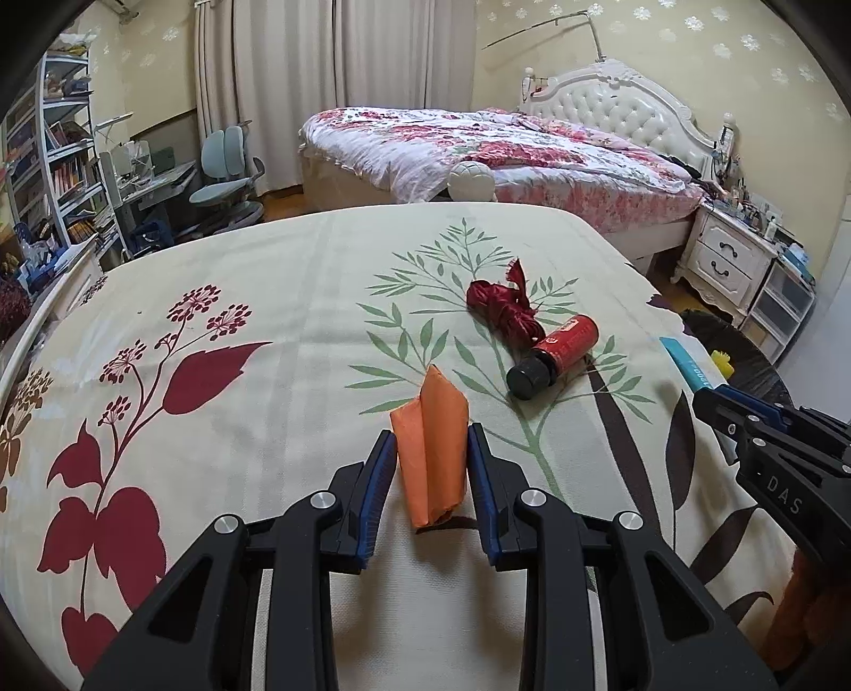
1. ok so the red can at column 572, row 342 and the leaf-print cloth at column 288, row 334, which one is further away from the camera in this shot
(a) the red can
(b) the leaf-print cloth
(b) the leaf-print cloth
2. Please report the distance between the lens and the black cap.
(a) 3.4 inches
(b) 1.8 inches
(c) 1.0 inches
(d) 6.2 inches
(d) 6.2 inches
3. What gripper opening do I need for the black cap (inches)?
0.9 inches
